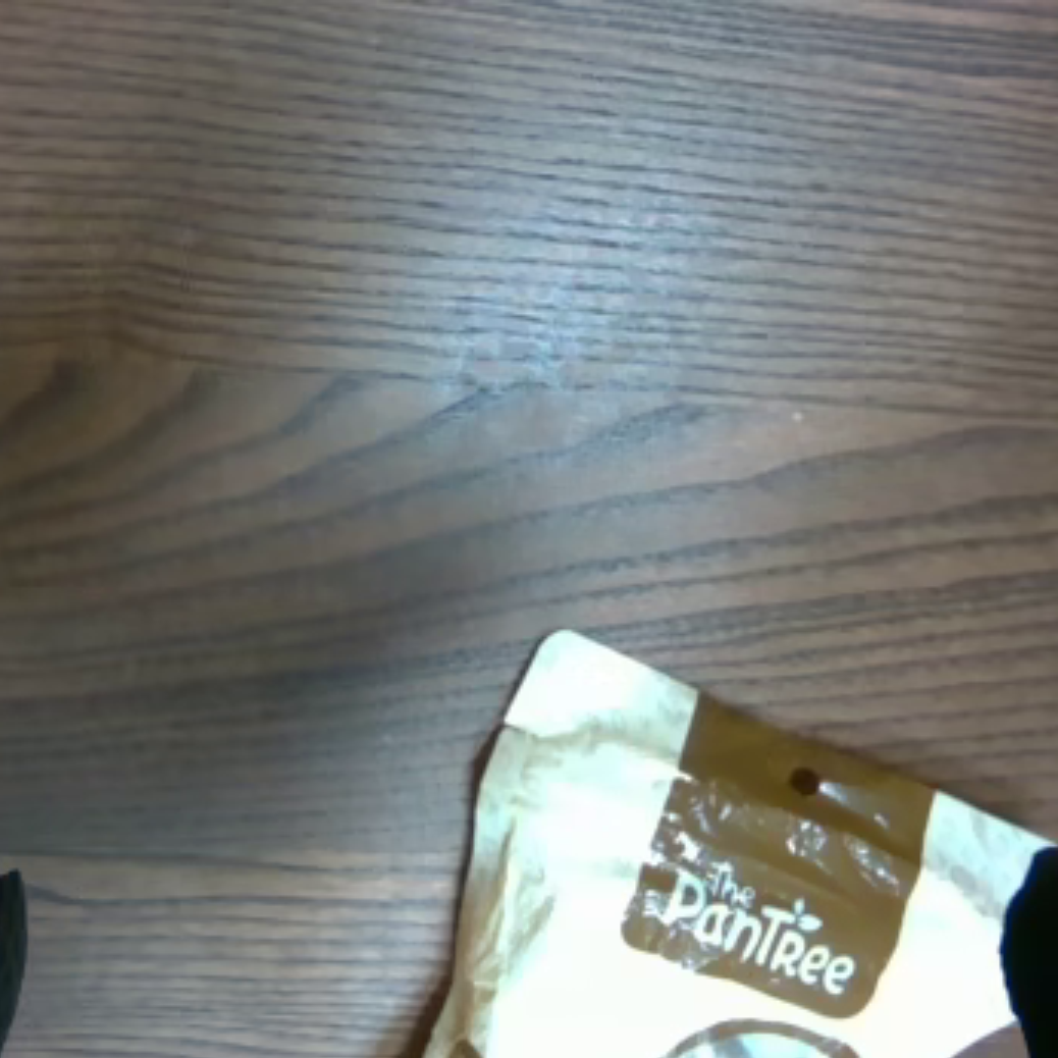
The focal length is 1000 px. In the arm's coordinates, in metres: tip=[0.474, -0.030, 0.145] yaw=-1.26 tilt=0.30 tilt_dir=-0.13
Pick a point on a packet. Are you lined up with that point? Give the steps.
Packet: pixel (735, 900)
Where the gripper would land: (392, 577)
Offset right in the picture ≈ 0.081 m
Offset up in the picture ≈ -0.077 m
Picture right, in the arm's axes = (cos(yaw), sin(yaw)) = (cos(-1.26), sin(-1.26)) = (0.306, -0.952)
Picture up, in the arm's axes = (-sin(yaw), cos(yaw)) = (0.952, 0.306)
Move = offset right × picture right + offset up × picture up = 0.081 × (0.306, -0.952) + (-0.077) × (0.952, 0.306) = (-0.049, -0.101) m
Goal = tip + move = (0.474, -0.030) + (-0.049, -0.101) = (0.425, -0.131) m
Length of the move = √((-0.049)² + (-0.101)²) = 0.112 m
Lined up (within 0.02 m)? 0.112 ≥ 0.02, so no
